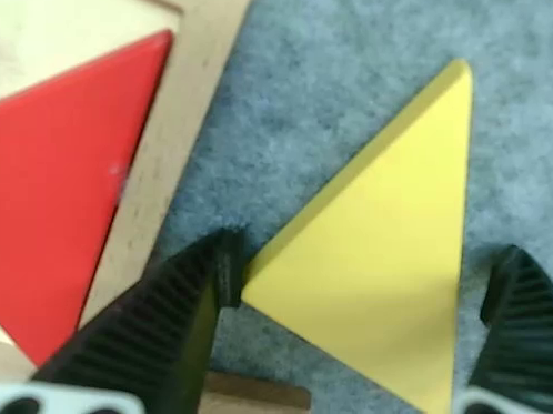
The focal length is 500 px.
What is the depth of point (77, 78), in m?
0.089
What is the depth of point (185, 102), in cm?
9.2
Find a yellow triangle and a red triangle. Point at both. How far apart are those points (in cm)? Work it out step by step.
Yellow triangle: at (359, 275), depth ≈ 10.8 cm
Red triangle: at (12, 185), depth ≈ 9.9 cm
Offset in the image plane ≈ 7.3 cm
Depth offset = 10.8 - 9.9 = 0.9 cm
Straight-line distance = √(offset in the image plane² + depth offset²) = √(7.3² + 0.9²) = 7.4 cm
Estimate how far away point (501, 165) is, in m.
0.105
